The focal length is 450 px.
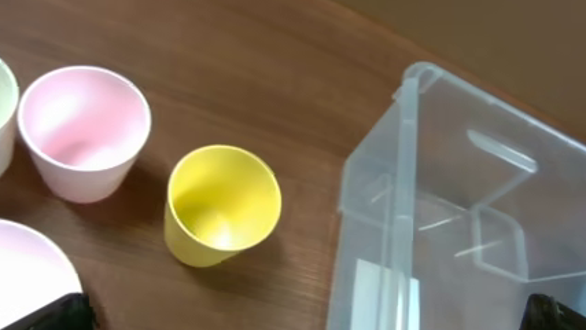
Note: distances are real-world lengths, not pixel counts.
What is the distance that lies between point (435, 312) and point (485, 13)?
37.4cm

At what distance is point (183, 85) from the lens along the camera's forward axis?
42.6 cm

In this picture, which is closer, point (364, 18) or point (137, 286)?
point (137, 286)

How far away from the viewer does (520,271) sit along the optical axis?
48.9 centimetres

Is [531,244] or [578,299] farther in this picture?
[531,244]

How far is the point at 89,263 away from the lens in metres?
0.33

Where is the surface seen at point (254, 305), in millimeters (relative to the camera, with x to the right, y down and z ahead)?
(-30, 112, 359)

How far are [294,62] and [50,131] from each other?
0.866 ft

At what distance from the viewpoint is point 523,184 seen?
455mm

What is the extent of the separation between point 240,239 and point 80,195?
0.391ft

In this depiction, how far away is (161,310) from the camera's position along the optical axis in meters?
0.33

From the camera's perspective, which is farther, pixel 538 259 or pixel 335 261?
pixel 538 259

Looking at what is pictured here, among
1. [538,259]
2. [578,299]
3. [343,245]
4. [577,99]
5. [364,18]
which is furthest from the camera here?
[577,99]

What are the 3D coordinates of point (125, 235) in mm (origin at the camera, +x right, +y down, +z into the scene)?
(-127, 54, 344)

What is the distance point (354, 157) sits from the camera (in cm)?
43.7

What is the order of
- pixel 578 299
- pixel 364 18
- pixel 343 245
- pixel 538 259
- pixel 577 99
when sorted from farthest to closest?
pixel 577 99 → pixel 364 18 → pixel 538 259 → pixel 578 299 → pixel 343 245

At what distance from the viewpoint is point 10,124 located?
0.27 metres

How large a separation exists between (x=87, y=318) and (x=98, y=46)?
36.8 centimetres

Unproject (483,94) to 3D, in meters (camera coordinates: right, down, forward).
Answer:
(0.166, -0.062, 0.379)

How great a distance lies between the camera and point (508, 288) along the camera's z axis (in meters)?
0.47

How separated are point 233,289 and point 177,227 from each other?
9.7 cm

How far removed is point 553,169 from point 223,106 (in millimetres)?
333

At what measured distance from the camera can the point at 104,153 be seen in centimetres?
35.9
